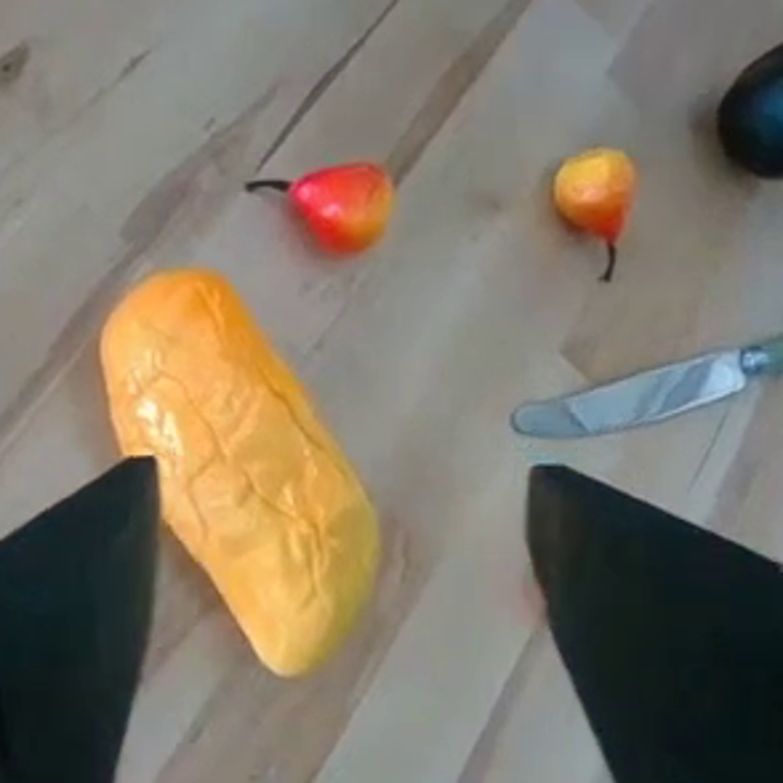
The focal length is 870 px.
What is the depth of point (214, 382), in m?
0.229
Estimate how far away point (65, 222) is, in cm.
27.4
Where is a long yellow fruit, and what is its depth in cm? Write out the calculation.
Position in the image: (270, 515)
Edge pixels: (132, 291), (345, 633)
Size in the image = √((345 − 132)² + (633 − 291)²) = 403 px
True size ≈ 11.2 cm
Distance from the camera = focal length × true size / size in the image = 870 × 11.2 / 403 = 24.2 cm
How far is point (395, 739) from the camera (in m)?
0.276
